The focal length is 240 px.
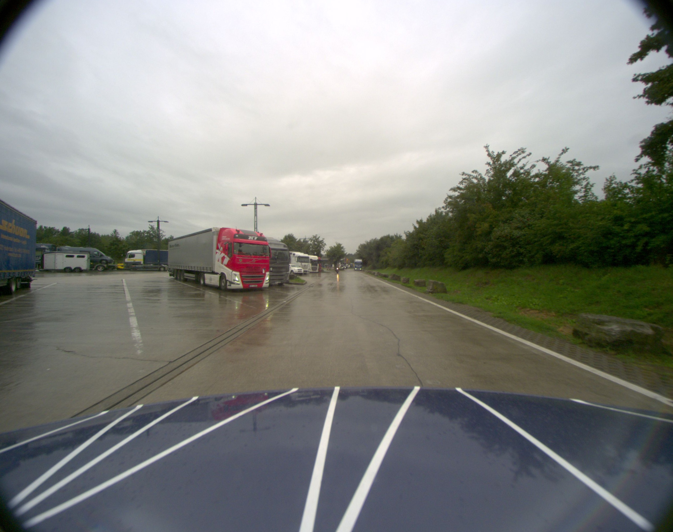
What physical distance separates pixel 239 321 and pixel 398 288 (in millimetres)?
10806

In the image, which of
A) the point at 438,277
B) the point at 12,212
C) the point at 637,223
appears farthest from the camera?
the point at 438,277

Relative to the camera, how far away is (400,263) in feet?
113

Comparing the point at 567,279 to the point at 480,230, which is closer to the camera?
the point at 567,279

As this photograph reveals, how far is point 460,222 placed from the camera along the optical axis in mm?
15842

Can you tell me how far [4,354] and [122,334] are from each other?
1678 mm

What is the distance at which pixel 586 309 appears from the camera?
6.78 m

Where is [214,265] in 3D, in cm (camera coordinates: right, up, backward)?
(-795, 22, -1517)

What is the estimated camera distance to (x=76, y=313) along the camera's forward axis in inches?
317

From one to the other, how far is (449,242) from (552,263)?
29.0ft

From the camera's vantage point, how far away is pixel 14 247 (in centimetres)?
1072

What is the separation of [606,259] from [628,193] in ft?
12.8

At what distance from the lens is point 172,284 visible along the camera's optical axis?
729 inches

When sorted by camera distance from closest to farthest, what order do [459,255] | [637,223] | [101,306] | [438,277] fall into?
[637,223], [101,306], [459,255], [438,277]

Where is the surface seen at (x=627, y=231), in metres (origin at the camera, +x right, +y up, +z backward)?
(9.29, 1.20, -7.59)

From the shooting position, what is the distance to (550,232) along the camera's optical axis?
377 inches

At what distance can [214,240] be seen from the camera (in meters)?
15.1

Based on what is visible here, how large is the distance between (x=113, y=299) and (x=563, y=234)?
19.7 meters

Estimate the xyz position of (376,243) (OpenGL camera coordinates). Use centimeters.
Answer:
(1012, 656, -6170)

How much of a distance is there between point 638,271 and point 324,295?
11.9 meters

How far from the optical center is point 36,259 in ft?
44.9

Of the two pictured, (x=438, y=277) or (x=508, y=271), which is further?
(x=438, y=277)

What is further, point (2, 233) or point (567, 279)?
point (2, 233)
